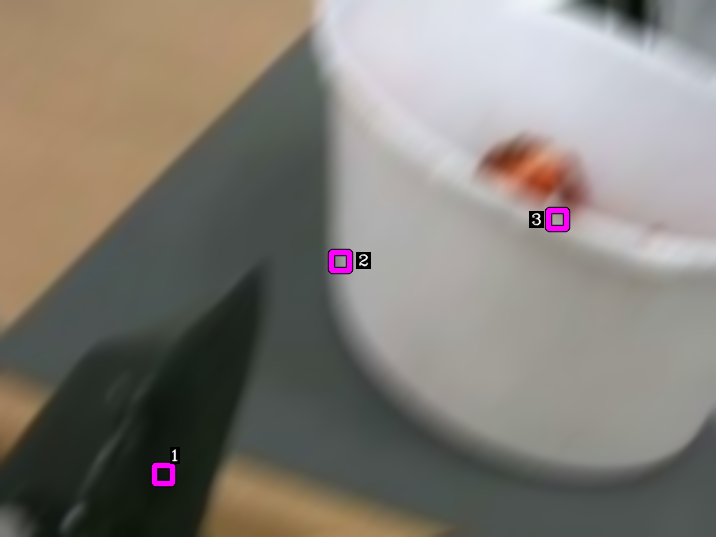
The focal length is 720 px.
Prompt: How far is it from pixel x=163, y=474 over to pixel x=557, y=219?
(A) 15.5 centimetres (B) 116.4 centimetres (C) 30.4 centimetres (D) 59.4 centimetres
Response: A

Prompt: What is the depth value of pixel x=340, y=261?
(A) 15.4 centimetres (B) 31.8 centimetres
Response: B

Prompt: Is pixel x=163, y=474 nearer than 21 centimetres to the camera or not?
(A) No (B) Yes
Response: B

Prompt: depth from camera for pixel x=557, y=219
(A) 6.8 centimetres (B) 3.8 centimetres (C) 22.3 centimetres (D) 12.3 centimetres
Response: C

